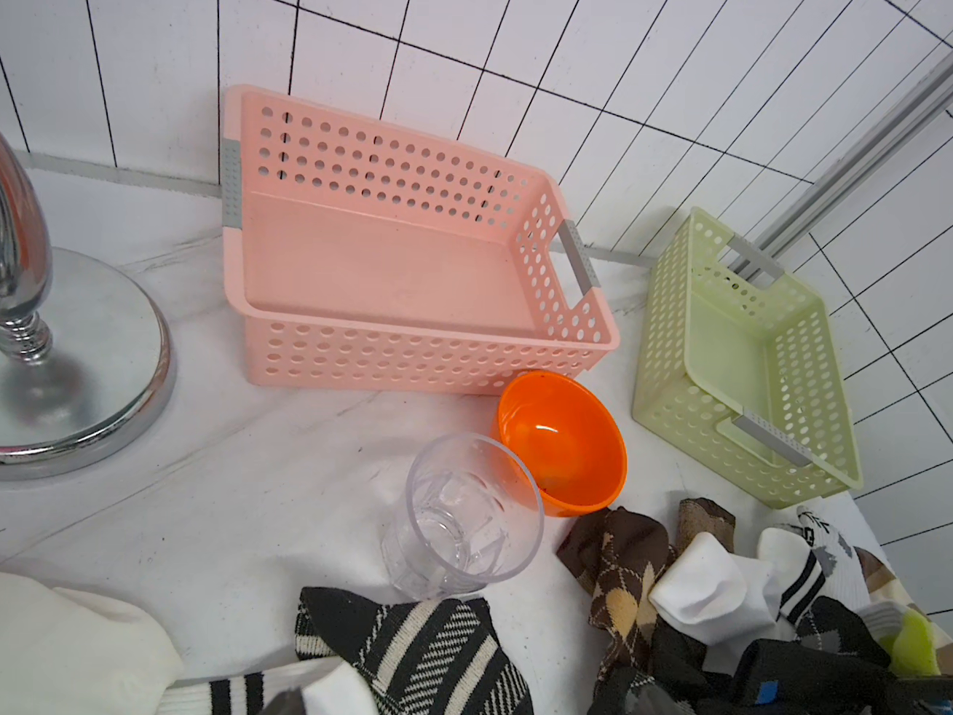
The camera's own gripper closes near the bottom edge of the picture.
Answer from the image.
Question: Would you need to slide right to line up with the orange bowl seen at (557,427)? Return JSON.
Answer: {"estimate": true}

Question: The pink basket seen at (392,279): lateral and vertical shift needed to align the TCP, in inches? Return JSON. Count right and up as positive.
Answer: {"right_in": -2.1, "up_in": 0.1}

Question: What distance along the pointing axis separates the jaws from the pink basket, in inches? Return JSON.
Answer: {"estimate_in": 15.3}

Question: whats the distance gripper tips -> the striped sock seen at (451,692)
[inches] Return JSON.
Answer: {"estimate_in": 8.1}

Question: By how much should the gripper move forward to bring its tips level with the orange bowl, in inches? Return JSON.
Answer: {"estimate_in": 11.9}

